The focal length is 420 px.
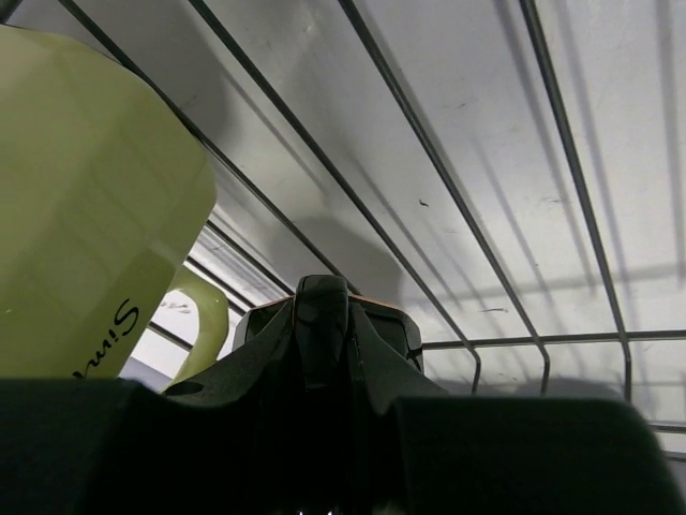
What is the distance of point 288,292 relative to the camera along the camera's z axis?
244 mm

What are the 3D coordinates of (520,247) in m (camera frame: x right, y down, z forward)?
(0.071, -0.005, 0.165)

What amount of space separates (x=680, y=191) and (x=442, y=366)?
0.589ft

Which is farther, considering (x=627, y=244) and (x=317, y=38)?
(x=627, y=244)

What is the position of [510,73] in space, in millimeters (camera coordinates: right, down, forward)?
(45, -50, 111)

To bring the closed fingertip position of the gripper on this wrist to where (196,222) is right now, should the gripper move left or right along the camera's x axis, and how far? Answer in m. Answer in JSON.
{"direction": "left", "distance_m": 0.039}

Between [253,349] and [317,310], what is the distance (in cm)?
2.9

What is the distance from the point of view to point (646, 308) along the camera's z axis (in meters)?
0.178

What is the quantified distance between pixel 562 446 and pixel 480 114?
0.364 ft

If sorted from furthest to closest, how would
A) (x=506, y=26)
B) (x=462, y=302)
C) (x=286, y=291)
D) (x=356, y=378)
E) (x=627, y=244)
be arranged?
(x=286, y=291), (x=462, y=302), (x=627, y=244), (x=506, y=26), (x=356, y=378)

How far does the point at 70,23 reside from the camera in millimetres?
130

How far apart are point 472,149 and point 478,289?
0.269 feet

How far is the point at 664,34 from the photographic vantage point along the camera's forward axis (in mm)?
96

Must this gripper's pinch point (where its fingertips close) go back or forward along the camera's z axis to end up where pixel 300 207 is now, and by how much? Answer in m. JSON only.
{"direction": "forward", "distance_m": 0.028}

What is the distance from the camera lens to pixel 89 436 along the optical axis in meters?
0.031

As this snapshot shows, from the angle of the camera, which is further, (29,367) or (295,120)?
(295,120)

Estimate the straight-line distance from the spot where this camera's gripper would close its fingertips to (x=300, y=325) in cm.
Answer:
3.6

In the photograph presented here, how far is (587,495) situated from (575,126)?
116 millimetres

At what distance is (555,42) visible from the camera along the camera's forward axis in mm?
102

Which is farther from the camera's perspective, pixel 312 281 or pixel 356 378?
pixel 312 281

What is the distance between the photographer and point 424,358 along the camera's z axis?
0.275 metres

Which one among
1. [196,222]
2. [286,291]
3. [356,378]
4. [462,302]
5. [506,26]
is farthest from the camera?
[286,291]

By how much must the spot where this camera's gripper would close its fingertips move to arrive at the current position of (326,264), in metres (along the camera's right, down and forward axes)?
(-0.002, -0.016, 0.060)

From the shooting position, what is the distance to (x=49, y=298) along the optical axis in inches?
3.37

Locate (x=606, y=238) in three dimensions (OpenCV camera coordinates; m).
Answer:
(0.096, -0.008, 0.151)

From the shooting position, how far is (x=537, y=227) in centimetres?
15.4

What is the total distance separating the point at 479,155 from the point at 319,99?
0.177 ft
